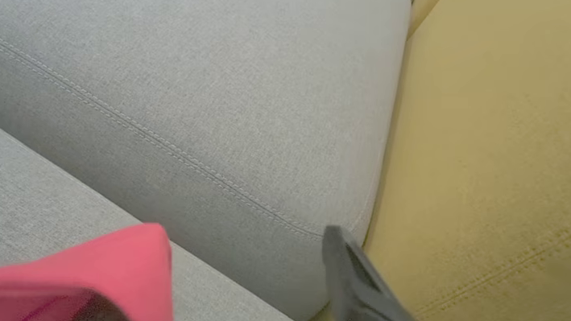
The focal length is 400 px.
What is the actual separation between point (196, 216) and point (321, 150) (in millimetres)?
170

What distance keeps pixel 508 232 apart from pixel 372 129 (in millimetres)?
290

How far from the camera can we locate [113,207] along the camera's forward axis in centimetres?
29.3

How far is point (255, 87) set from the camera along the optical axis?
0.48 meters

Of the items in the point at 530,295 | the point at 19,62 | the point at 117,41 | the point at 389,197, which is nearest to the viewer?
the point at 530,295

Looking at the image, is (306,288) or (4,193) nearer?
(4,193)

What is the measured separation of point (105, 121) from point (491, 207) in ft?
1.18

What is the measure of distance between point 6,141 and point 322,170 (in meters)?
0.31

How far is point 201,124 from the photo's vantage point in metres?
0.41

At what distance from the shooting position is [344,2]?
860 millimetres

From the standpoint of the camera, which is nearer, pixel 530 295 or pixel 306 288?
pixel 530 295

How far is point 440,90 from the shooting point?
660 millimetres

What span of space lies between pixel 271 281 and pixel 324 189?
118 mm

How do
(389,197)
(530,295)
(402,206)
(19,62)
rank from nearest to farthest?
(530,295) → (19,62) → (402,206) → (389,197)

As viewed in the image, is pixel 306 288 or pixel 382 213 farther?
pixel 382 213

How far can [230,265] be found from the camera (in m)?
0.41

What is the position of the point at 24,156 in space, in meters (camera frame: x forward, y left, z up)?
(0.281, 0.197, 0.004)

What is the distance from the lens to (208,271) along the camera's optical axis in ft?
0.96

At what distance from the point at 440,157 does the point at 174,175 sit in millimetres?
308

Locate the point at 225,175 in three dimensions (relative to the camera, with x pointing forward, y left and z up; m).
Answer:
(0.400, 0.061, -0.015)

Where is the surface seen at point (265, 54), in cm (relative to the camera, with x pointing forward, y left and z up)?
(54.1, 2.8, 13.8)

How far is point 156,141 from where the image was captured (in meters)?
0.39

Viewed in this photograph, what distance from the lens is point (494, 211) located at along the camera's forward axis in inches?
13.39
